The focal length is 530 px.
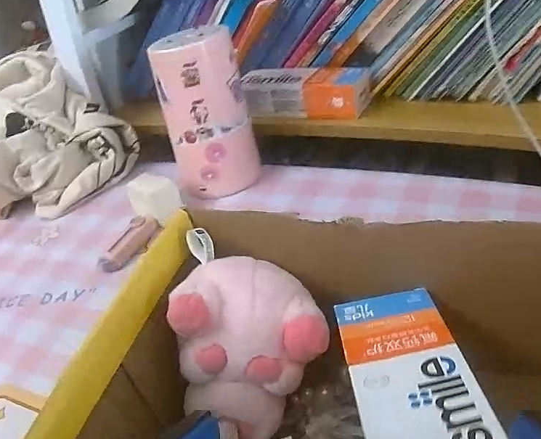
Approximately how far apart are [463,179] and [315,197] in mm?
153

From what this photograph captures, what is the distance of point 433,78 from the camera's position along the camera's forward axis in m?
0.558

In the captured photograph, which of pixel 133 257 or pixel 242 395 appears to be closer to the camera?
pixel 242 395

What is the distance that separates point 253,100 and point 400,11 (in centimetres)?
18.9

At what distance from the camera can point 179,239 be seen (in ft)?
1.025

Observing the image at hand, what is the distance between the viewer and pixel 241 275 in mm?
287

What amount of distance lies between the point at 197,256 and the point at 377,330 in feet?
0.360

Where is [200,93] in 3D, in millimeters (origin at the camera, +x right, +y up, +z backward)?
(-69, 121, -509)

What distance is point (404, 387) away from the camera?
222mm

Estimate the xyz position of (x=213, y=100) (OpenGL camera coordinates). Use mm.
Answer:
(-57, 115, -517)

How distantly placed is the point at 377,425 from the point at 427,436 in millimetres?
22

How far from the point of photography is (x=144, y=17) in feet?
2.282

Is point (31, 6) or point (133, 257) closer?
point (133, 257)

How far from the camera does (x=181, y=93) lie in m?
0.510

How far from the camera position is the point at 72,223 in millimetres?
606

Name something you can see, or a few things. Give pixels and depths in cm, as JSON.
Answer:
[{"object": "pink plush paw", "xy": [242, 351], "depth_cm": 27.3}, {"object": "usmile toothpaste carton", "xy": [431, 424], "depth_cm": 19.7}]

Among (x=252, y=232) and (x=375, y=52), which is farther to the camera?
(x=375, y=52)

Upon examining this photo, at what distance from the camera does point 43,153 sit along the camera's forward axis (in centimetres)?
64.5
